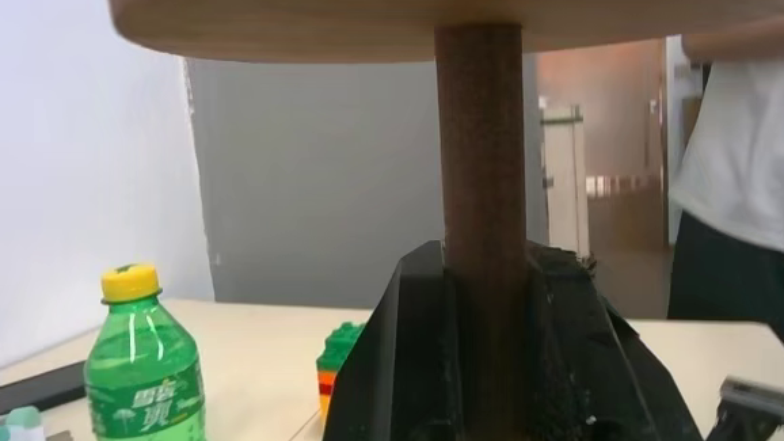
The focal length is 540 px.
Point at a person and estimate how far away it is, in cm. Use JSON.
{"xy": [772, 139], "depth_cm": 69.1}
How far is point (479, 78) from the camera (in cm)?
7.4
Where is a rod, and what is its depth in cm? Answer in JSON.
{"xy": [479, 154], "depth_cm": 7.5}
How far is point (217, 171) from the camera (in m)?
0.845
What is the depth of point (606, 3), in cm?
6.7
